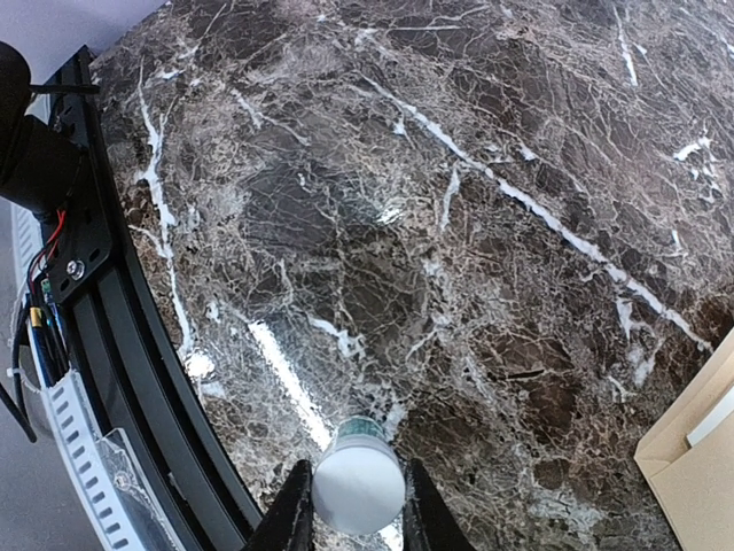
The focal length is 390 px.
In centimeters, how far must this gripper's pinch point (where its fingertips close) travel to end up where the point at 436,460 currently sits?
8.2

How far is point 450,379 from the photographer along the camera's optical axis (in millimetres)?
169

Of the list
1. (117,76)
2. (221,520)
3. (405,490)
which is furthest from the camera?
(117,76)

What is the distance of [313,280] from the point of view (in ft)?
0.64

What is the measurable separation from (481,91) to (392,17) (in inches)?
3.56

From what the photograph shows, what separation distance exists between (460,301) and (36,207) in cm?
29.1

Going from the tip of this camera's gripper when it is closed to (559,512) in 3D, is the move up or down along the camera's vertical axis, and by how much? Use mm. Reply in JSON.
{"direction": "down", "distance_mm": 57}

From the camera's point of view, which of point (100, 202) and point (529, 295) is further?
point (100, 202)

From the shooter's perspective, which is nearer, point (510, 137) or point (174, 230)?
point (510, 137)

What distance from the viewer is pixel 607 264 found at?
0.17 metres

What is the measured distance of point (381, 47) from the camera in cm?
22.6

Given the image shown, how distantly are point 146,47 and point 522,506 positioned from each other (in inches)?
17.23

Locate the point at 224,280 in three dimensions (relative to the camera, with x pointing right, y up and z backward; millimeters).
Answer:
(-71, -2, -204)

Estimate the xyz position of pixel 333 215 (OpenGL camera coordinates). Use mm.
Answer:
(-12, 32, -201)

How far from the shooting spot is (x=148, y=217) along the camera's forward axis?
0.747ft

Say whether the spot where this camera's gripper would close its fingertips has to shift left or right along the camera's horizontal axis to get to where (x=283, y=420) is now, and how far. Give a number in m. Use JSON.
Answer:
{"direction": "left", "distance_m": 0.035}

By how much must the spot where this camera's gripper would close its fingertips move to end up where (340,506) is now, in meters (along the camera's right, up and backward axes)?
(-0.004, -0.003, 0.010)

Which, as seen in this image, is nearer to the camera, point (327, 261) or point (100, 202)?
point (327, 261)

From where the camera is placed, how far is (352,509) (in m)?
0.08

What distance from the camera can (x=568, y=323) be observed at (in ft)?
0.54

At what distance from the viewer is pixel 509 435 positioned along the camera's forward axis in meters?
0.16

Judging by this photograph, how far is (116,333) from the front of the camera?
0.21 metres

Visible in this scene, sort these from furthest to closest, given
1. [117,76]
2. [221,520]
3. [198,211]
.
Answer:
1. [117,76]
2. [198,211]
3. [221,520]

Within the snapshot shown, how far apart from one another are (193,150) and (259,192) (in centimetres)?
6.6

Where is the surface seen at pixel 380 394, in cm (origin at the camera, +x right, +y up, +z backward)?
(1.1, -5.3, -17.4)

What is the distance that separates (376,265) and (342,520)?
12.5 cm

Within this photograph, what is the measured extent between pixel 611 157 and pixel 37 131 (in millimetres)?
360
